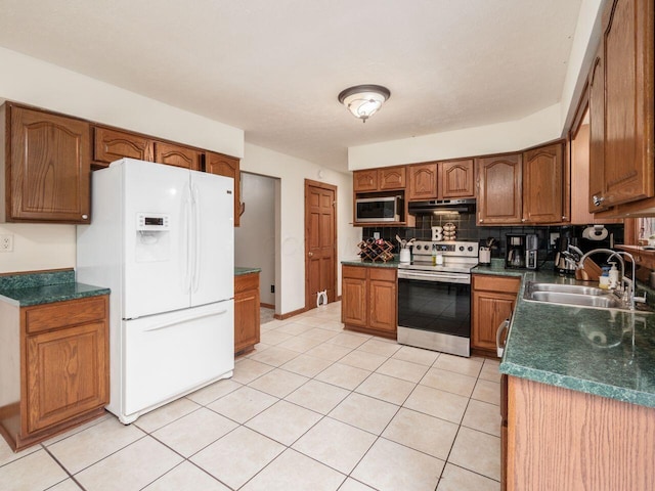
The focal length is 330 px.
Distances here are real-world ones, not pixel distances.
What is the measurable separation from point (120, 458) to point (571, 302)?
2925 mm

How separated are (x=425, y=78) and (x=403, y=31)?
631 millimetres

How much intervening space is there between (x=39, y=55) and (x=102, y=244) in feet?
4.32

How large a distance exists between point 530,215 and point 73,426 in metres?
4.02

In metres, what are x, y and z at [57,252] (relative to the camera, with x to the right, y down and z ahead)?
(-2.01, 0.05, 2.45)

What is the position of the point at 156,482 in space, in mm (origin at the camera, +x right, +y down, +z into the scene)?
(-858, 1186, 1640)

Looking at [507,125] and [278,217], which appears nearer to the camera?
[507,125]

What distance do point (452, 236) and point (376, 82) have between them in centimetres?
210

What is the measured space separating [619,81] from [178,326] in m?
2.65

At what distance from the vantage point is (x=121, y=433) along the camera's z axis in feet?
6.69

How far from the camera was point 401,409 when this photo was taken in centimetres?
231

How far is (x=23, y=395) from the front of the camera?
6.13ft

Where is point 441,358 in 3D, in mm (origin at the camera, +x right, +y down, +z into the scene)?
(1132, 1122, 3250)

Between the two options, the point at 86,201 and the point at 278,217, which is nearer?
the point at 86,201

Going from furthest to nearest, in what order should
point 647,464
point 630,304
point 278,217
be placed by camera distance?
point 278,217 > point 630,304 > point 647,464

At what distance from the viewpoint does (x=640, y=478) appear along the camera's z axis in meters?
0.87

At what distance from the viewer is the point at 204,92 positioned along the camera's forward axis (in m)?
2.73

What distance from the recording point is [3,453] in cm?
185

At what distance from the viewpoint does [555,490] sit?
96 cm

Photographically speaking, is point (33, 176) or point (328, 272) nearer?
point (33, 176)

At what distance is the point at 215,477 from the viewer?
5.50ft

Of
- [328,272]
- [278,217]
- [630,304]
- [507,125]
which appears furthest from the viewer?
[328,272]

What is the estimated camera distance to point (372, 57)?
2205 millimetres
